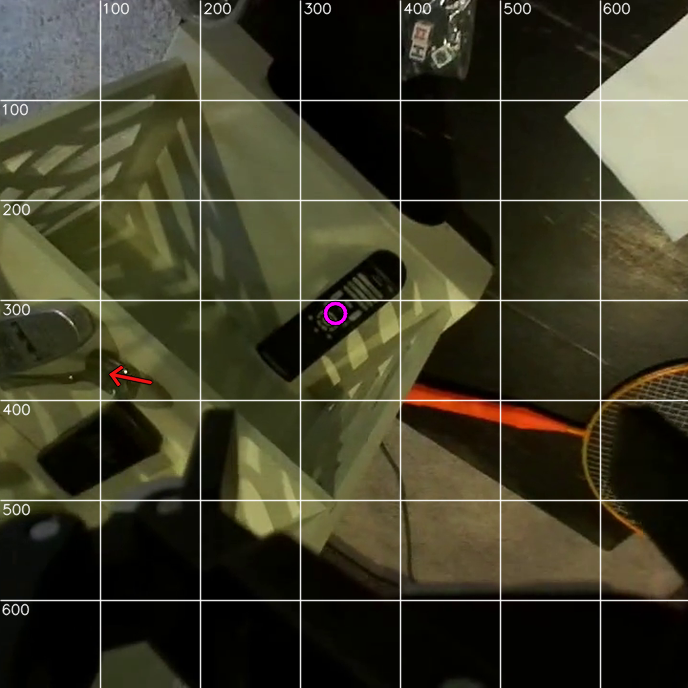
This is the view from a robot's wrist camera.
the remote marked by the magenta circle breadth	5 cm
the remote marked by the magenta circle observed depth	79 cm
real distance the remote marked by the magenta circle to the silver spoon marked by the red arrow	32 cm
